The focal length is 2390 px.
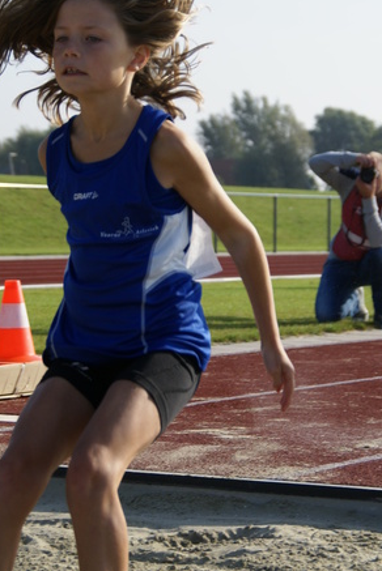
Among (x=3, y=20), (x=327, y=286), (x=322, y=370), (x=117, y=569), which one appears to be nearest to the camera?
(x=117, y=569)

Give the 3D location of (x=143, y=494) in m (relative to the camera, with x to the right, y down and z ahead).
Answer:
(-0.20, 0.88, 10.09)

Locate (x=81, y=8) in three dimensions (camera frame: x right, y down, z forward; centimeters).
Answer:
(-31, -80, 689)

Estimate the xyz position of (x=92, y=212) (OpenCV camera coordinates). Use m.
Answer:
(-0.28, -0.20, 6.69)

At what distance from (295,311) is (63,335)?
2056 centimetres

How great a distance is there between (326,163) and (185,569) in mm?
16722

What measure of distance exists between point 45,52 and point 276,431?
17.8 ft

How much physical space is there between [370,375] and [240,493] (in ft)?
24.8

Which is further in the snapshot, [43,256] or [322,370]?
[43,256]

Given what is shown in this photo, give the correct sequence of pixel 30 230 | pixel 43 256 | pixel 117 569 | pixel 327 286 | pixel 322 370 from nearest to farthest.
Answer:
pixel 117 569
pixel 322 370
pixel 327 286
pixel 43 256
pixel 30 230

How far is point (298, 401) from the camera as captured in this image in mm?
14974

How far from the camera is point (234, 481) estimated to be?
9955 millimetres

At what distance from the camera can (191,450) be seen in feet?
38.6

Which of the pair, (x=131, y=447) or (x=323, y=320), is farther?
(x=323, y=320)

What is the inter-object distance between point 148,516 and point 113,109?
3022mm

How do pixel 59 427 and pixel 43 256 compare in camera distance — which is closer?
pixel 59 427

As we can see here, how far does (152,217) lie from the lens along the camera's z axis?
21.9ft

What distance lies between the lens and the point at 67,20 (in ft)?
22.5

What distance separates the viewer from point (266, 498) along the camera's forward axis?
9.80 meters

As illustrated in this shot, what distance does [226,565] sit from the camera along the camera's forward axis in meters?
8.12

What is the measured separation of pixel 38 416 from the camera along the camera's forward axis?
6.44 meters

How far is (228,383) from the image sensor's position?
1657 cm

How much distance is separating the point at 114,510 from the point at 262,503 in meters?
3.85
